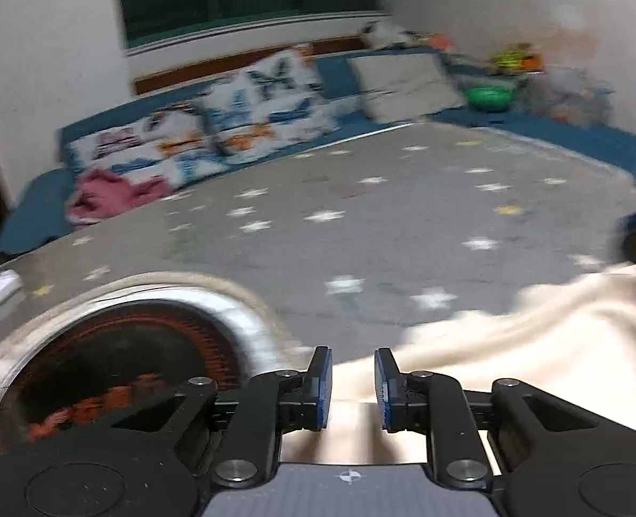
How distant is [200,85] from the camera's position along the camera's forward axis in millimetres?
1643

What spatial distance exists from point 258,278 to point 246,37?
2322mm

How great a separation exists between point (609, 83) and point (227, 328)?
2.153 meters

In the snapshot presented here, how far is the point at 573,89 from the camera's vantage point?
1.494m

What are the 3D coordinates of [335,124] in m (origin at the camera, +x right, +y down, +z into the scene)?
(0.077, -0.658, 1.875)

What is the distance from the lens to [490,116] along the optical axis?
1745 mm

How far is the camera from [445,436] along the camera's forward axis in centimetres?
7.1

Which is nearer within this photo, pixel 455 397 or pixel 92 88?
pixel 455 397

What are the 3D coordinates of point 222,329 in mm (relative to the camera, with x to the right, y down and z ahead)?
(-67, 49, 268)

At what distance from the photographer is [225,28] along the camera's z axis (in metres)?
2.073

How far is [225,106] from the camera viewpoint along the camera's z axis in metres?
1.635

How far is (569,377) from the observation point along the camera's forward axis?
17.2 cm

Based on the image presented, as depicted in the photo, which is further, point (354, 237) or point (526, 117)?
point (526, 117)

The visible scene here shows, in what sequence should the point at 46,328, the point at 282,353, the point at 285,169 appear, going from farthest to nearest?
the point at 285,169, the point at 46,328, the point at 282,353

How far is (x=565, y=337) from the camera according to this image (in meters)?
0.191

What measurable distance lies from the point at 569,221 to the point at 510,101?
188.9cm

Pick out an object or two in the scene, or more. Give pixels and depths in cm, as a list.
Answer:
- cream garment [562, 354]: 18.3 cm

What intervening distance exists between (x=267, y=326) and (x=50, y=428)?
17.3 centimetres
